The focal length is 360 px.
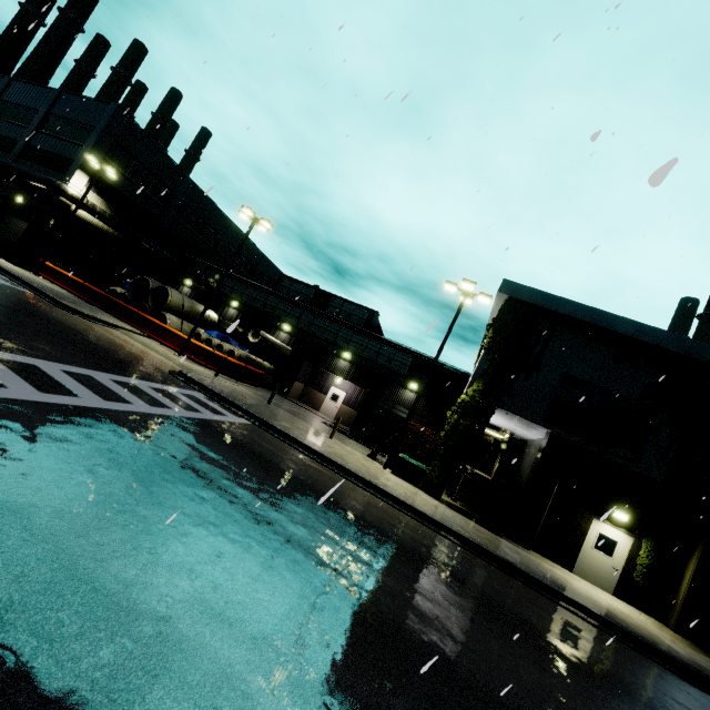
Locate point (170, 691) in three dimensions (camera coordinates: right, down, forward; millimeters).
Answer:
(-1466, 2673, 2818)

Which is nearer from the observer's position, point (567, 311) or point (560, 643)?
point (560, 643)

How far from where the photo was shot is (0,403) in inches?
234

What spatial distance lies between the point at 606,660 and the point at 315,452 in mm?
9518

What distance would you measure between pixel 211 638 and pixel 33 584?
1.65 metres

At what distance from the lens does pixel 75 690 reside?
8.26 ft

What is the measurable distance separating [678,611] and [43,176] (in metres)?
44.4

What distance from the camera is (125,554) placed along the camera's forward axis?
13.2 feet

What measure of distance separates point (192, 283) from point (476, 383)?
29379mm

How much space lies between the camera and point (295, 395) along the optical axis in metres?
30.7

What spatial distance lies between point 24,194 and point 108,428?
34.8 m

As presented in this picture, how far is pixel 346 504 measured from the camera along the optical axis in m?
9.78

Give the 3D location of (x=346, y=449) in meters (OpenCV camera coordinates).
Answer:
(-0.40, 4.60, 17.23)

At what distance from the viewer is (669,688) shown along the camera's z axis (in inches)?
320

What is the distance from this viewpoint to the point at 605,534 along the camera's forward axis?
14.6 m

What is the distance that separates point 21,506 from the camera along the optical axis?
13.0 feet

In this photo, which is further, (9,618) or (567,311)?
(567,311)

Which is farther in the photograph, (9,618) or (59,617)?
(59,617)

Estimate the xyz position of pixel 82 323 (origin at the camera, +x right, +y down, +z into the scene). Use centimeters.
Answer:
(-1335, -155, 1741)

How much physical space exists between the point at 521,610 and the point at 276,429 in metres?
9.54

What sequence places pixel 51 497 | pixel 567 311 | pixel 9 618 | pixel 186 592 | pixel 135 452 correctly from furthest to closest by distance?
pixel 567 311 > pixel 135 452 > pixel 51 497 > pixel 186 592 > pixel 9 618

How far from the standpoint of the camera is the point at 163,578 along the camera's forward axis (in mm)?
3934

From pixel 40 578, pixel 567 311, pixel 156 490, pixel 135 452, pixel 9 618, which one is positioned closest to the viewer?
pixel 9 618
